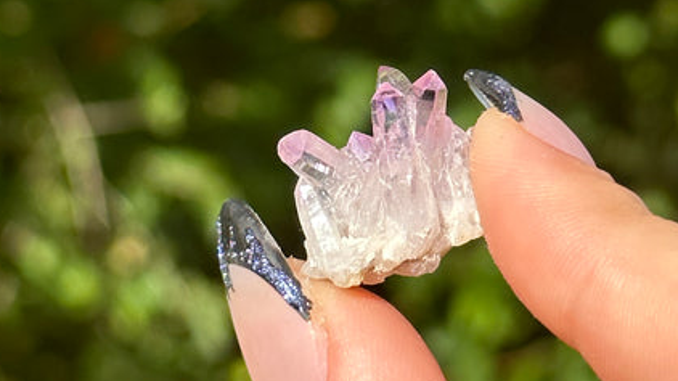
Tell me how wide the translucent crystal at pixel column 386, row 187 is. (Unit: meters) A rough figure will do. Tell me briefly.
Measured across, the translucent crystal at pixel column 386, row 187 comes to 0.02 m.
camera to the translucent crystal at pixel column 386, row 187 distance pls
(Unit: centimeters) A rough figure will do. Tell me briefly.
The depth of the translucent crystal at pixel column 386, row 187 is 15 cm.
